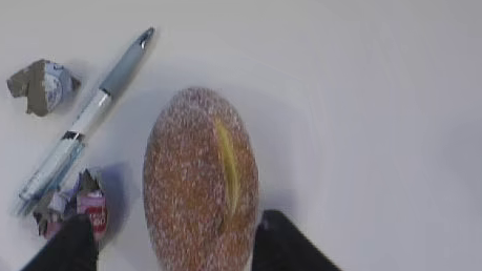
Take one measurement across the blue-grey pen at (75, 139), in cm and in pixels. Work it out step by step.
True span ~ 13.8 cm
Opposite edges: (20, 213), (150, 42)
Apparent span = sqrt((150 - 20)**2 + (213 - 42)**2) = 215 px
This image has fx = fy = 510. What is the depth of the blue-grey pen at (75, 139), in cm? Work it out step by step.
Depth = focal length * true span / apparent span = 510 * 13.8 / 215 = 32.7 cm
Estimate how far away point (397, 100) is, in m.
0.319
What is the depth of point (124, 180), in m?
0.324
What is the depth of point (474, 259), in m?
0.286
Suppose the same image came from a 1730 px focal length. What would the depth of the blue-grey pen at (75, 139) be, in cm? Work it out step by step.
Depth = focal length * true span / apparent span = 1730 * 13.8 / 215 = 111.0 cm
